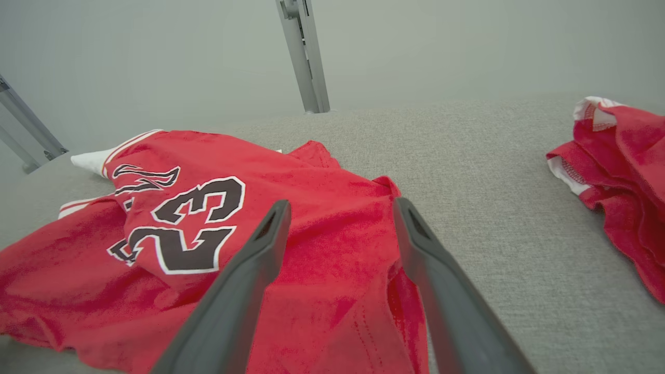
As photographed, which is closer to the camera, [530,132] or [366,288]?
[366,288]

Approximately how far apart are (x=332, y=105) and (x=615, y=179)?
1.956 feet

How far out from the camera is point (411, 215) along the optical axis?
0.311ft

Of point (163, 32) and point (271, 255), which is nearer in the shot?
point (271, 255)

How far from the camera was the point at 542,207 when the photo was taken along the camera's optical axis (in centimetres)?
19.1

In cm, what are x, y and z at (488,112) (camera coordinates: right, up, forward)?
(19.5, 9.1, 31.8)

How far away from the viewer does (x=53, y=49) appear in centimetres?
69.1

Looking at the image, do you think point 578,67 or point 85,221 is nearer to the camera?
point 85,221

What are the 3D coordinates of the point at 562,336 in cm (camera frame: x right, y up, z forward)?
(12.3, -8.1, 13.1)

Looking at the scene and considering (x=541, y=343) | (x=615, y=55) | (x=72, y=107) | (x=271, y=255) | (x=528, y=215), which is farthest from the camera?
(x=72, y=107)

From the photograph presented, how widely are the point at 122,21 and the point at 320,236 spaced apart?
0.827 metres

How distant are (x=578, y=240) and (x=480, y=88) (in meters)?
0.545

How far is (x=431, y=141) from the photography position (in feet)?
0.918

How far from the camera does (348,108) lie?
691 mm

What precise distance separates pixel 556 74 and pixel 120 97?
117.3 centimetres

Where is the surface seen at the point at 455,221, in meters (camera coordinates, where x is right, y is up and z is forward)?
(0.094, -0.028, 0.194)

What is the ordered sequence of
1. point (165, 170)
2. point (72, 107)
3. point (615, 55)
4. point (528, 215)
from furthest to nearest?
point (72, 107) > point (615, 55) > point (165, 170) > point (528, 215)

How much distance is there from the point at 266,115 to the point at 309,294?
684 mm

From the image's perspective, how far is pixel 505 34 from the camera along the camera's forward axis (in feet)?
1.723

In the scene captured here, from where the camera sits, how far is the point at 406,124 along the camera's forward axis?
32.1cm

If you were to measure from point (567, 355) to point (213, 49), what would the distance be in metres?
0.801

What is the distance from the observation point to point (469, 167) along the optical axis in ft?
0.777

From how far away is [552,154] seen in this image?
21.0cm
